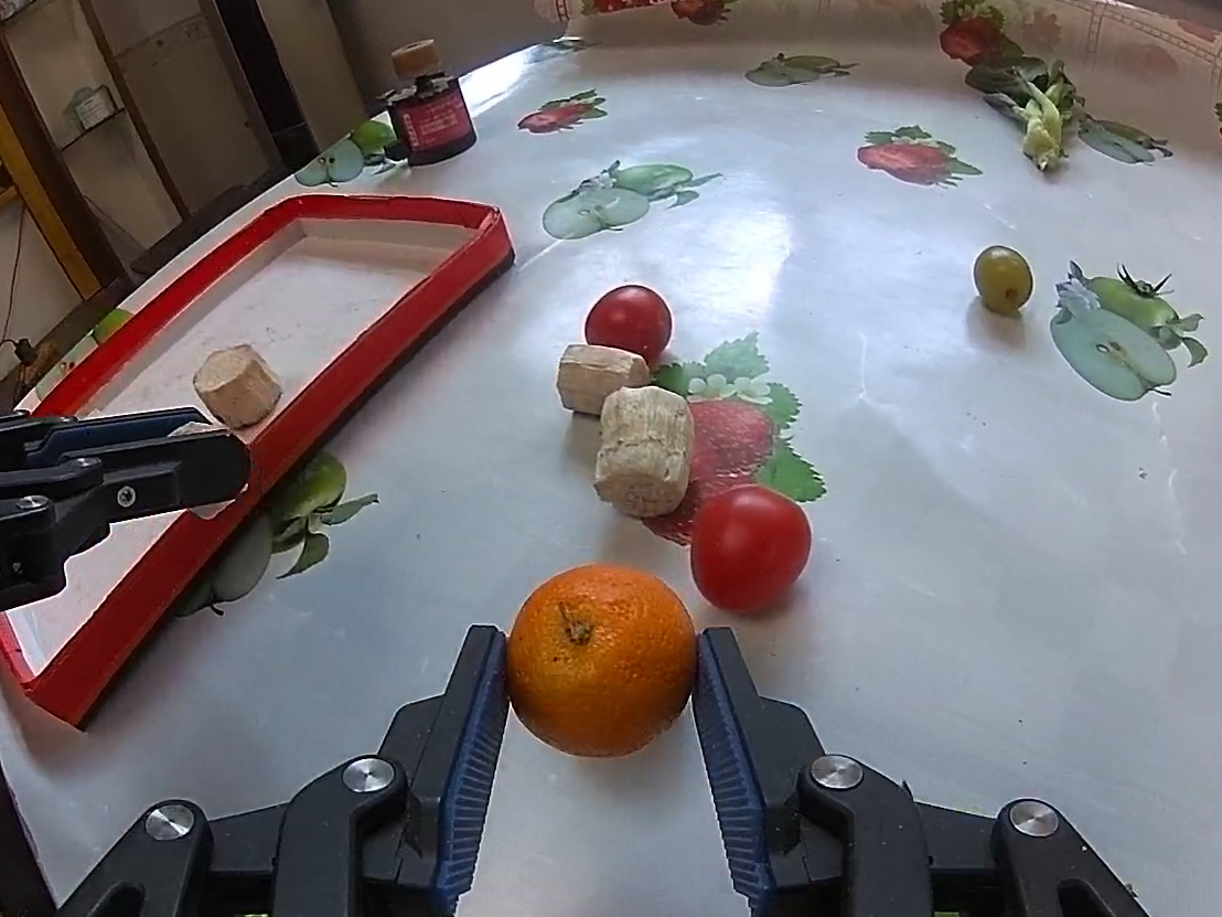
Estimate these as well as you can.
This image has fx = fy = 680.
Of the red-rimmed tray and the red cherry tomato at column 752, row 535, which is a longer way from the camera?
the red-rimmed tray

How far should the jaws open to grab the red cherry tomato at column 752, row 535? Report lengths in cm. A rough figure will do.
about 3 cm

